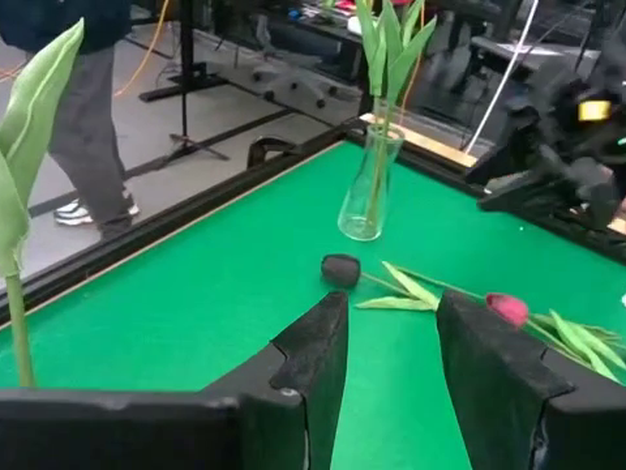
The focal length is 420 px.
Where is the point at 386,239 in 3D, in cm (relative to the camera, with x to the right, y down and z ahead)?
(10.0, 0.6, 56.1)

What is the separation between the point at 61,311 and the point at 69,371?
6.8 cm

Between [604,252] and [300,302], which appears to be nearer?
[300,302]

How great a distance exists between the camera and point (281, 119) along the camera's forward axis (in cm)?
285.3

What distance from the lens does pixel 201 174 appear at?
7.118ft

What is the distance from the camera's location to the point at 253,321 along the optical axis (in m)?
0.419

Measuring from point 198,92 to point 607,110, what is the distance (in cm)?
298.1

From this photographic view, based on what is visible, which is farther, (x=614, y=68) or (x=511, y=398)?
(x=614, y=68)

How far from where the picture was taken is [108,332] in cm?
38.6

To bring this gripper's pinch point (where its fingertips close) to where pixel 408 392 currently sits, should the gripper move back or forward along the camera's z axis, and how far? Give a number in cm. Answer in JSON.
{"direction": "forward", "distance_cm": 27.2}

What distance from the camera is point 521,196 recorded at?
375mm

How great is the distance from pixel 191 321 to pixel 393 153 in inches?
11.33

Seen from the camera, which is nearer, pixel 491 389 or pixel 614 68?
pixel 491 389

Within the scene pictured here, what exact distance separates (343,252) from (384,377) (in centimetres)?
17.9

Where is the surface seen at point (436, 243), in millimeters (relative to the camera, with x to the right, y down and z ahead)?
(172, 12, 575)

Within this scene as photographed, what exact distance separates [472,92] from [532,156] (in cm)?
323.4

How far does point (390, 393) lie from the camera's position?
0.378 metres

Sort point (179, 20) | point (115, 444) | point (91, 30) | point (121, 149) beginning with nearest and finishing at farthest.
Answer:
point (115, 444)
point (91, 30)
point (121, 149)
point (179, 20)

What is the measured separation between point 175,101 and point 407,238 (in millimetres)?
2601

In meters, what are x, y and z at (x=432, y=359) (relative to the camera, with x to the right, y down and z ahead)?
(0.120, 0.125, 0.415)

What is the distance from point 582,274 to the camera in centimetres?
57.2

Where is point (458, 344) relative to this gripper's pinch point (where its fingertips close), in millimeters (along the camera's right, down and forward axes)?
(12, 3, -22)

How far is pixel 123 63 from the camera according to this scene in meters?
3.139

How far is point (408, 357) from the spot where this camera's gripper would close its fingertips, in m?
0.330

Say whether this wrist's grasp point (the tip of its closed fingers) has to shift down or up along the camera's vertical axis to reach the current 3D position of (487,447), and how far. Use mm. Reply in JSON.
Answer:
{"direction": "down", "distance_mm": 19}

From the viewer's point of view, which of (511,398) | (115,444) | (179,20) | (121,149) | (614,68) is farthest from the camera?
(179,20)

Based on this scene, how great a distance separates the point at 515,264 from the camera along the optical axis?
0.566m
